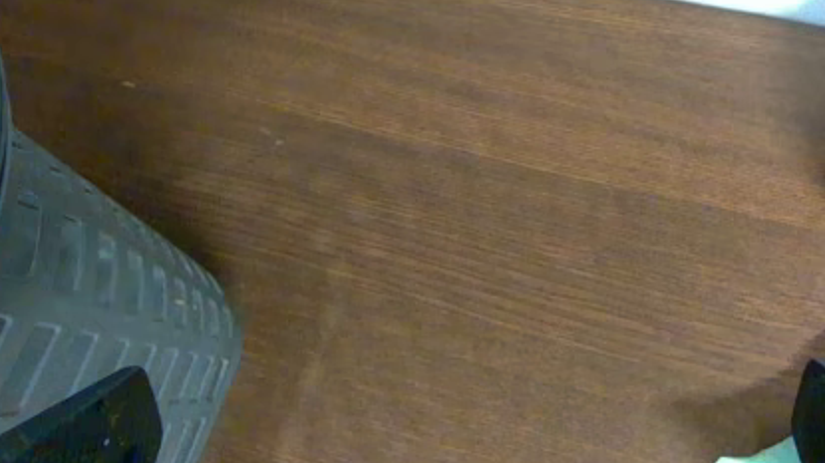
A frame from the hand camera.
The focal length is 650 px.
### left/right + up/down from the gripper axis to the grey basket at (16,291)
0.130 m to the left; 0.037 m down

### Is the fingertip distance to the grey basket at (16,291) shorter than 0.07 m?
No

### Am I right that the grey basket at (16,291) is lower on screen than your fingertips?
No

